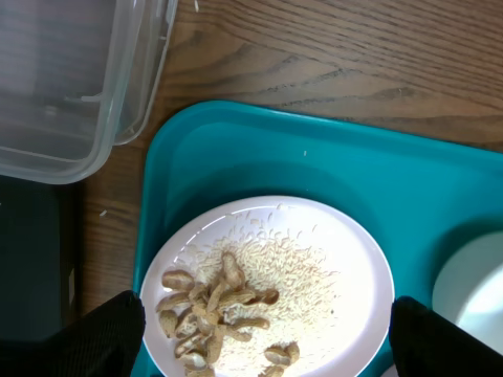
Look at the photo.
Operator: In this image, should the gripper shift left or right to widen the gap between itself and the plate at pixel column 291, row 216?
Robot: left
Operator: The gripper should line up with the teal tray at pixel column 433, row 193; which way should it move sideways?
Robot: right
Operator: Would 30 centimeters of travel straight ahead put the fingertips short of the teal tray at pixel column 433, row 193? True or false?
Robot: false
